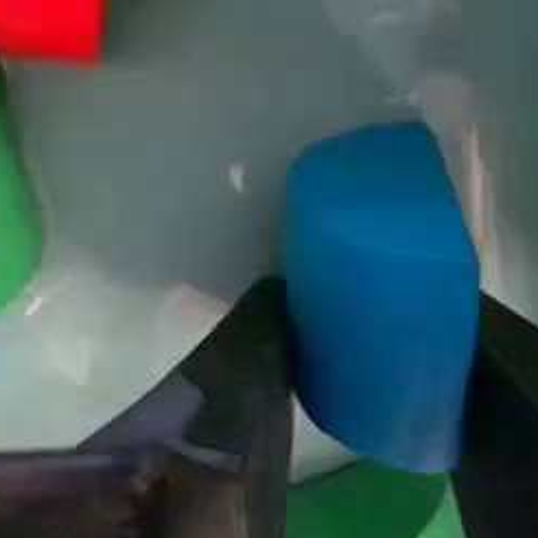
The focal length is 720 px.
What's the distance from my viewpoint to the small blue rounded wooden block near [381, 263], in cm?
7.7 centimetres
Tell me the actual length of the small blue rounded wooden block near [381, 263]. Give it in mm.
46 millimetres
